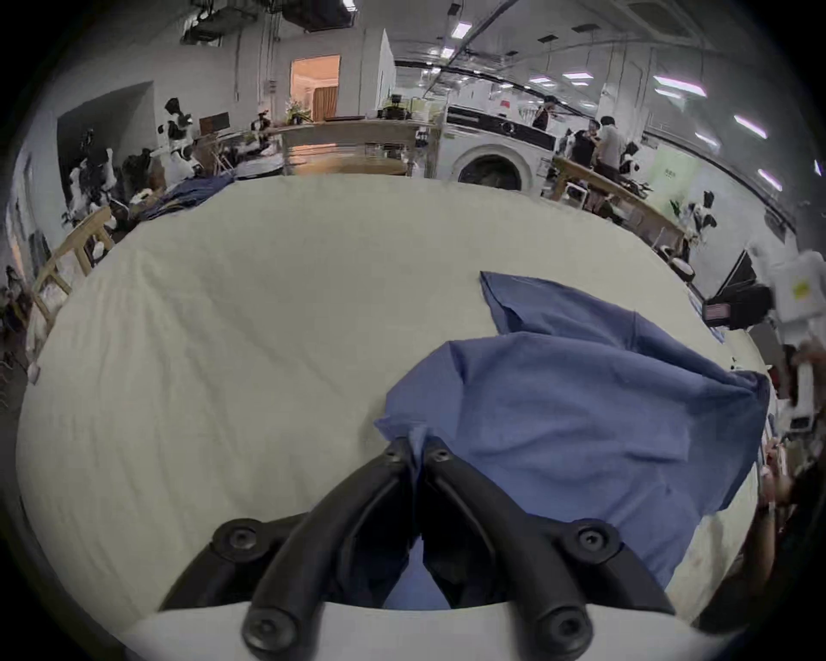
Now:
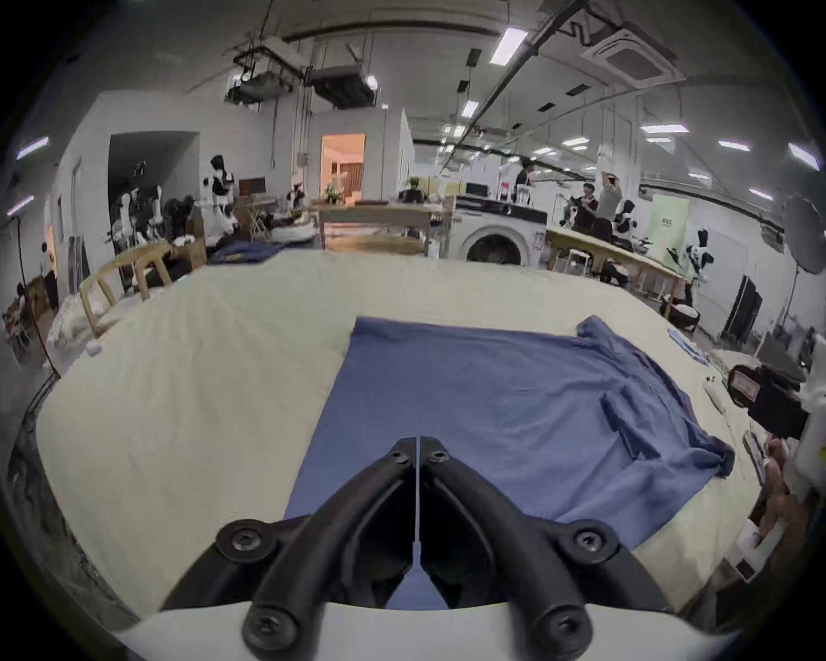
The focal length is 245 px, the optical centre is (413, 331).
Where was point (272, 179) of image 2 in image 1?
[236, 113]
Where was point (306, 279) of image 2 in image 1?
[248, 215]
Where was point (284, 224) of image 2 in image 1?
[250, 157]
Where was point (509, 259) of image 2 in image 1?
[506, 183]
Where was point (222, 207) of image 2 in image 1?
[181, 151]
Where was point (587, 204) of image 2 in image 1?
[591, 138]
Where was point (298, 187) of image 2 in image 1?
[264, 115]
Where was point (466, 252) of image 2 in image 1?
[457, 173]
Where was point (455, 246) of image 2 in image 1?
[446, 166]
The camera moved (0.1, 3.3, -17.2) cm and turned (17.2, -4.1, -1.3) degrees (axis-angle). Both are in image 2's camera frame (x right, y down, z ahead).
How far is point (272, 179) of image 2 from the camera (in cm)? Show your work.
In image 1: (236, 113)
Lens distortion: too large to triangulate
Depth by eye ≈ 439.7 cm
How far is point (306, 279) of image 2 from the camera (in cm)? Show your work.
In image 1: (248, 215)
Lens distortion: too large to triangulate
Depth by eye ≈ 61.8 cm
